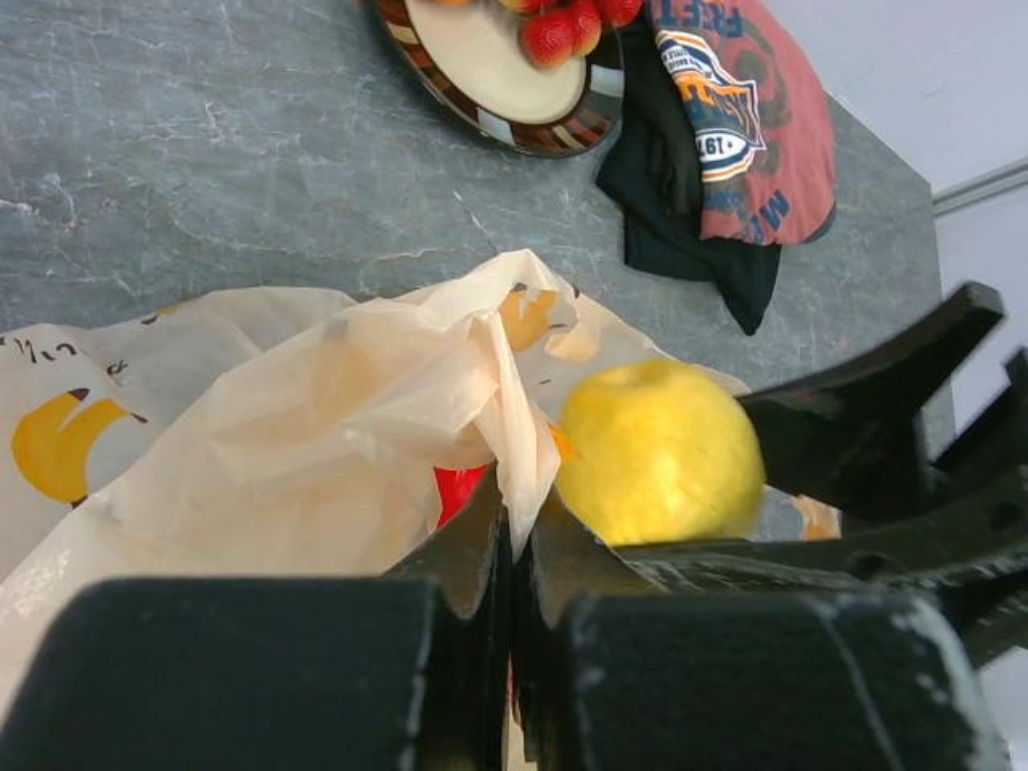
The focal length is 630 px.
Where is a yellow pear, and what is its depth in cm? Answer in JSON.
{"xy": [665, 465], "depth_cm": 19.6}
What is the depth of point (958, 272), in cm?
89.9
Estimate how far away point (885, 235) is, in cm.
80.0
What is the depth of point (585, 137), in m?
0.472
